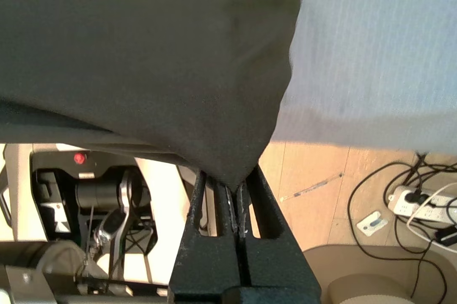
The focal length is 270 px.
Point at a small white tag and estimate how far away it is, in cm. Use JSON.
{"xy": [372, 223], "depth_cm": 91.7}
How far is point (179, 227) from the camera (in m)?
0.699
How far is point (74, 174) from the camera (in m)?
0.682
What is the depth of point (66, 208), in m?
0.766
